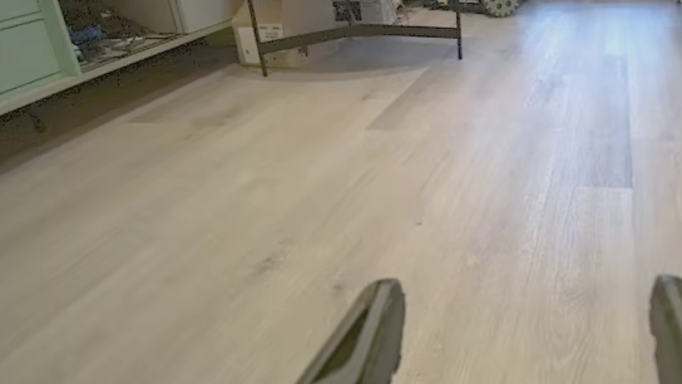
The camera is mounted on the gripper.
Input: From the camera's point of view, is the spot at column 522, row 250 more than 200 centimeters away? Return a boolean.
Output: False
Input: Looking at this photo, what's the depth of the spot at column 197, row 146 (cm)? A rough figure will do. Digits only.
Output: 182
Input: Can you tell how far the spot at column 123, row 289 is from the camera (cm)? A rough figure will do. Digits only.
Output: 121
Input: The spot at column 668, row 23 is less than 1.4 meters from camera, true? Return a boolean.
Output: False
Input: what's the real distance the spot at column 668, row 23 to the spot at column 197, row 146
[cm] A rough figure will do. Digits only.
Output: 208
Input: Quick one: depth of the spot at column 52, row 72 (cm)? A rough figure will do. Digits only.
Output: 185
